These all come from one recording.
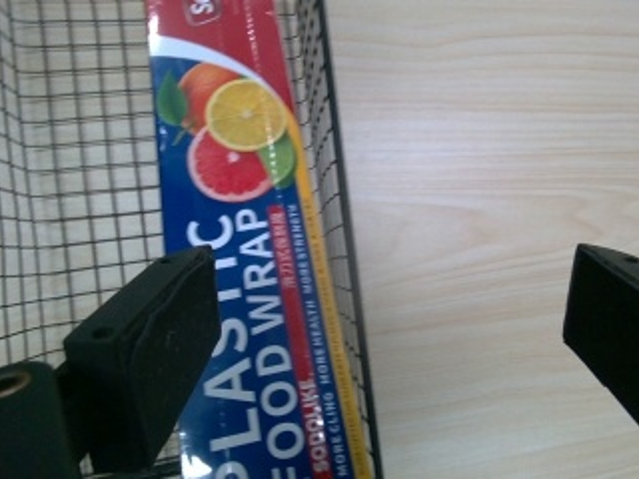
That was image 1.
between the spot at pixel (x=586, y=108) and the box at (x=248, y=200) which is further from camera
the spot at pixel (x=586, y=108)
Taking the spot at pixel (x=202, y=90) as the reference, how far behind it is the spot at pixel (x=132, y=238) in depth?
0.074 meters
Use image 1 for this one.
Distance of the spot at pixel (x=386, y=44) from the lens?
0.258 meters
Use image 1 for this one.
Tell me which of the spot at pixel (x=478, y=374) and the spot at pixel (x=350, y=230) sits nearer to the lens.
the spot at pixel (x=350, y=230)
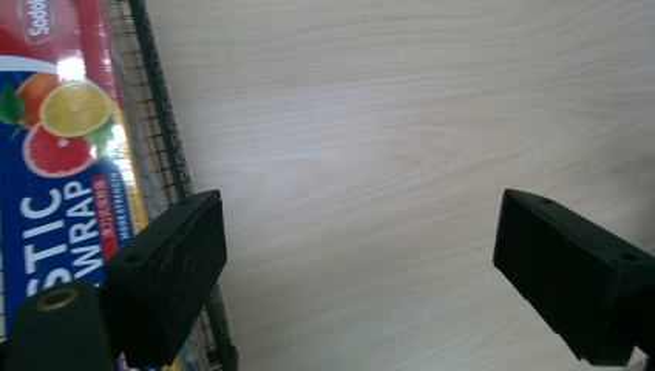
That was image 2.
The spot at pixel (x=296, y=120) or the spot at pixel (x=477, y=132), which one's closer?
the spot at pixel (x=296, y=120)
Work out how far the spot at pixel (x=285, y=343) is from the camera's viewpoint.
0.247 meters
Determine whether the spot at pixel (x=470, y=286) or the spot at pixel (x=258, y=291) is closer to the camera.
the spot at pixel (x=258, y=291)
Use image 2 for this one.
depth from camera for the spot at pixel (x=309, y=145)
0.270 meters
